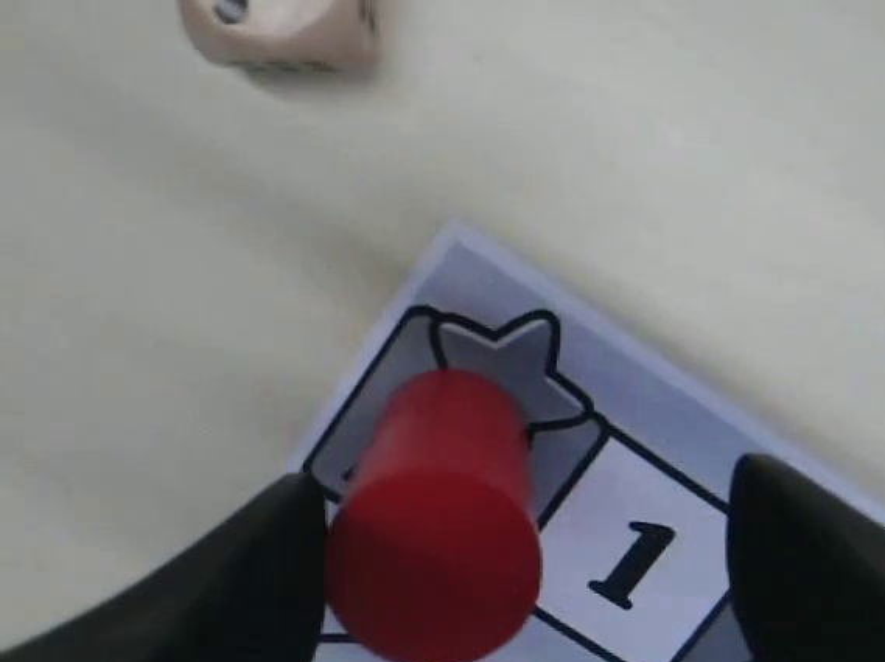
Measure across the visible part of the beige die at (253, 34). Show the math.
Physical span ≈ 3.1 cm
Opposite edges: (188, 34), (375, 34)
Span in the image = 375 − 188 = 187 px
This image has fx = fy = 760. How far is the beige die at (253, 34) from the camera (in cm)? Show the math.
Depth = focal length × physical span / span in the image = 760 × 3.1 / 187 = 12.6 cm
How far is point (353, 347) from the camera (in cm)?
16.7
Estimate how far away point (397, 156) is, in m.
0.158
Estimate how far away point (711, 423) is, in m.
0.172
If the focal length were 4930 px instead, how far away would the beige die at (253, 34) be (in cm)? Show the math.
Depth = focal length × physical span / span in the image = 4930 × 3.1 / 187 = 81.7 cm
